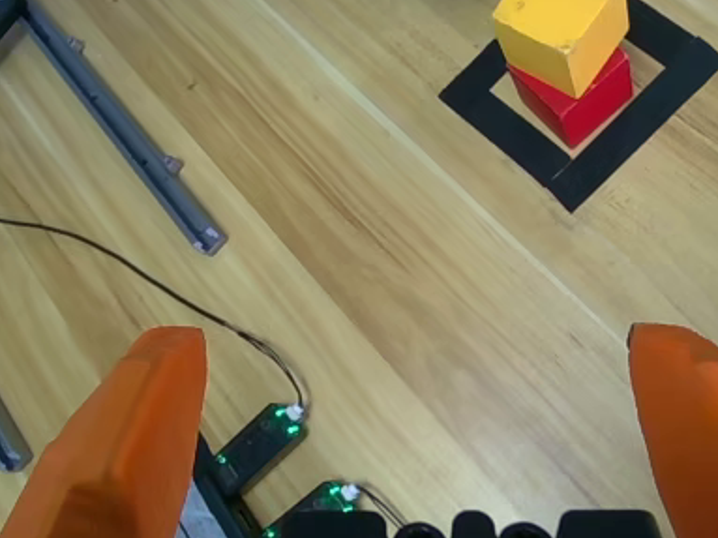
Q: I'm checking: the tape square at pixel (643, 117) further than 23 centimetres from the camera? Format: JSON
A: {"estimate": true}
Q: I'm checking: the spot at pixel (182, 150) further than 34 centimetres from the camera? Format: JSON
A: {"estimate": true}
Q: I'm checking: the spot at pixel (150, 81) further than 33 centimetres from the camera? Format: JSON
A: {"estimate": true}
Q: I'm checking: the spot at pixel (344, 134) further than 60 centimetres from the camera? Format: JSON
A: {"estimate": false}
Q: I'm checking: the spot at pixel (55, 306) further than 90 centimetres from the camera? Format: JSON
A: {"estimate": false}
Q: I'm checking: the spot at pixel (224, 357) further than 30 centimetres from the camera? Format: JSON
A: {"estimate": true}
Q: Q: distance between the tape square at pixel (643, 117) and the spot at pixel (643, 467) (centimetres)? Format: JSON
A: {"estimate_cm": 16.8}
